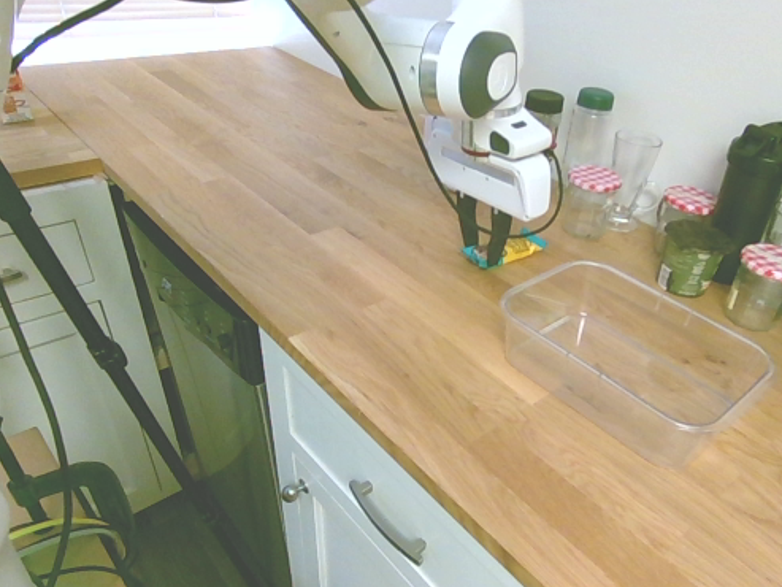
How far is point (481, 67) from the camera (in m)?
0.62
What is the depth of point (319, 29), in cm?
57.8
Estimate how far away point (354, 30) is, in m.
0.61
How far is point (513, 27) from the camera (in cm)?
67.8
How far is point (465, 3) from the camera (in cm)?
64.5
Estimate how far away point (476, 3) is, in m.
0.64
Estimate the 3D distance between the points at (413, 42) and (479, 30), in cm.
6.8
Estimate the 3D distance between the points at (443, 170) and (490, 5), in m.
0.24
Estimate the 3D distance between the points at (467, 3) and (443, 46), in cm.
6.7
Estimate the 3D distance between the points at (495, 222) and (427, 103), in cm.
20.8
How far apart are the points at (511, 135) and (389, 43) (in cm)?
16.7
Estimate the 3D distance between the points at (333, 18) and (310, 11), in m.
0.04
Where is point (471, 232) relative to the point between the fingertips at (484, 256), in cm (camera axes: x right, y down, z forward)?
-1.8, -3.3, -0.6
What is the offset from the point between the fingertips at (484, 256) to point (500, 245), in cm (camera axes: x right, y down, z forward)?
2.0, -0.9, -4.5
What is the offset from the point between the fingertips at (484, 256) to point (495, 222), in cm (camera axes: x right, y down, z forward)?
1.3, -3.5, -6.6
